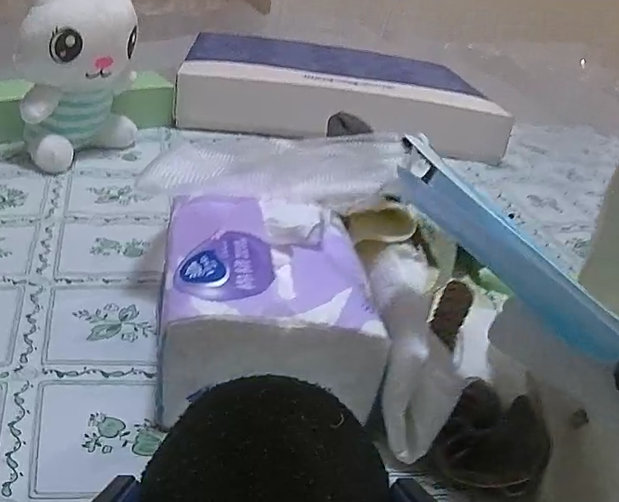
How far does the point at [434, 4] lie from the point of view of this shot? 1.467 m
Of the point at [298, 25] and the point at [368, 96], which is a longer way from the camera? the point at [298, 25]
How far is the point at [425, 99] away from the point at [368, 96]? 0.062 m
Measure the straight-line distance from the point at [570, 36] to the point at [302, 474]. 1.752 m
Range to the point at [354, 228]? 0.377 m
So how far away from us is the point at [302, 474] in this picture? 0.133 m
